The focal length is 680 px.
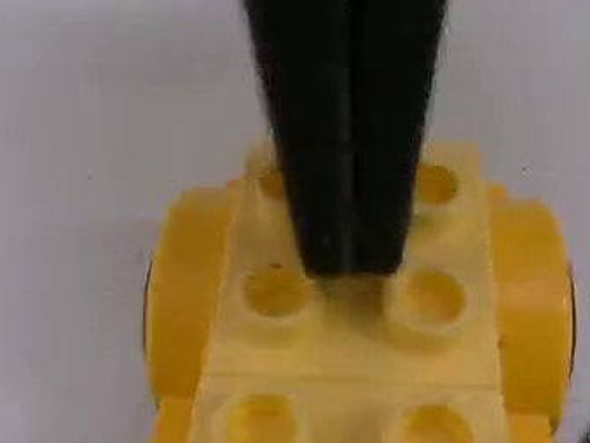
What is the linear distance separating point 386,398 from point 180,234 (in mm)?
41

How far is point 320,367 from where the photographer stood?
70 millimetres

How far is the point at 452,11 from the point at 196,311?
123 mm

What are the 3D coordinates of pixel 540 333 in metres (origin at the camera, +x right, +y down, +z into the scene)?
(0.031, 0.014, 0.085)

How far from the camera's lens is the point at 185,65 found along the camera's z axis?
0.168m

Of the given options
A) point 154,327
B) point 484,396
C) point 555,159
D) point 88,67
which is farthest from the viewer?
point 88,67

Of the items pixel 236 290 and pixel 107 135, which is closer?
pixel 236 290

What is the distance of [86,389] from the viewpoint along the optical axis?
0.372 feet

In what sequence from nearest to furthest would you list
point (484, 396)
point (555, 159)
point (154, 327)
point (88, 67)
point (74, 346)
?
1. point (484, 396)
2. point (154, 327)
3. point (74, 346)
4. point (555, 159)
5. point (88, 67)

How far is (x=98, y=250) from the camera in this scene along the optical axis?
133 mm

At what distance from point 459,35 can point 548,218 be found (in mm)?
90

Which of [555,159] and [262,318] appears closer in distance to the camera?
[262,318]

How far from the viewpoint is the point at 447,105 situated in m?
0.154

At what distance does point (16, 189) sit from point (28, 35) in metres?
0.056

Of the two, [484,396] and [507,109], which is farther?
[507,109]

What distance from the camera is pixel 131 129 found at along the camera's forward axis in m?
0.154

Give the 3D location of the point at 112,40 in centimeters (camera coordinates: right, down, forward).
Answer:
(-4.6, -4.6, 17.6)

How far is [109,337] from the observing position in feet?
0.392

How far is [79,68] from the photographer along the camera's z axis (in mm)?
170

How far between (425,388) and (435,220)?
21mm

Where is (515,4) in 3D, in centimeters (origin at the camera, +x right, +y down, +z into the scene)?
(5.8, -5.7, 17.8)

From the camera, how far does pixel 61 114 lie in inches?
6.26

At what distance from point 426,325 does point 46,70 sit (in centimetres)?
13.3
